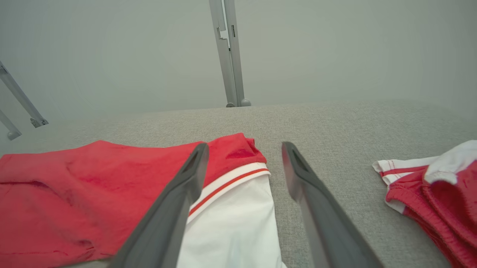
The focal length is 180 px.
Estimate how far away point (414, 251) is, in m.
0.149
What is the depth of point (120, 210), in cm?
17.0
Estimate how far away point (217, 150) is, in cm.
21.4
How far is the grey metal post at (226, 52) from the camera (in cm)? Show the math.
Actual size ≈ 7.3 cm
Edges: (218, 54), (239, 51)
Apparent size = sqrt((239 - 218)^2 + (54 - 51)^2) = 21 px
Distance = focal length * actual size / apparent size = 180 * 7.3 / 21 = 62.6 cm
